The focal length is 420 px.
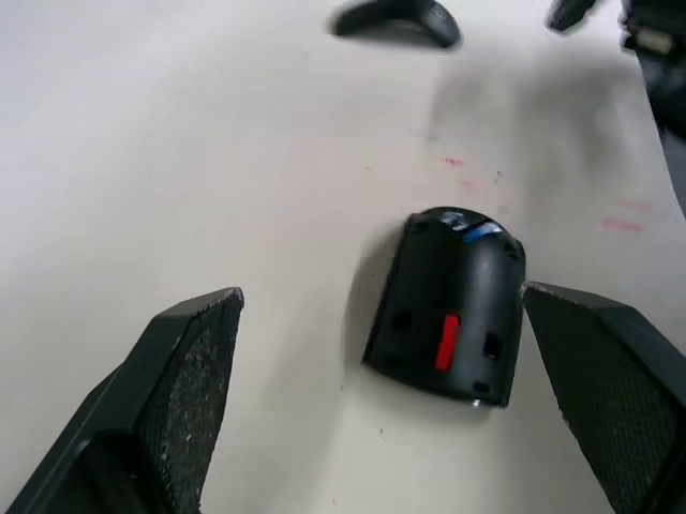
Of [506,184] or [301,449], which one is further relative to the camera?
[506,184]

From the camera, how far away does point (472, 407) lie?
0.167m

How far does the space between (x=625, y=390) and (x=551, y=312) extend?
25 mm

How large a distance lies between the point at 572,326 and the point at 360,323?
0.116 m

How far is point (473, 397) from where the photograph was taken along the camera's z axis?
159 millimetres

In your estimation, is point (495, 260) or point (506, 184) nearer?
point (495, 260)

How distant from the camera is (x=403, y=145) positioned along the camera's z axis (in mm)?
269

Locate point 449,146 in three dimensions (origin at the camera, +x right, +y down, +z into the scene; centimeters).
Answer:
(6.6, -7.2, 26.9)

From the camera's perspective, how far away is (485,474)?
0.490 ft

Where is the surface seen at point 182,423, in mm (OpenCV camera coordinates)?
(-26, 26, 66)

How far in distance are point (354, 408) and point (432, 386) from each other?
0.032 metres

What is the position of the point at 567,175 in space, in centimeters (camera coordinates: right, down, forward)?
(13.5, -5.1, 25.5)

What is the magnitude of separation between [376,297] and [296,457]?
7.8 centimetres

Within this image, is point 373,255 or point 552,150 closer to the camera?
point 373,255

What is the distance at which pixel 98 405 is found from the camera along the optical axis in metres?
0.058

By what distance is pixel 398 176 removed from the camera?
0.823 ft

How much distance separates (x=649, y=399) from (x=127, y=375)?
77 mm

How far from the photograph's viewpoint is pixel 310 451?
0.505ft

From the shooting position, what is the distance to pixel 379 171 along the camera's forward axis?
252 mm

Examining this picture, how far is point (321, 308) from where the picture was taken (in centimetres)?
19.3

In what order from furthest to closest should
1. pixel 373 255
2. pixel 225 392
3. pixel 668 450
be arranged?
pixel 373 255, pixel 225 392, pixel 668 450

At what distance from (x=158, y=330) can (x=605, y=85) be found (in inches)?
14.41

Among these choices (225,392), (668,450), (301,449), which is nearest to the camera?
(668,450)
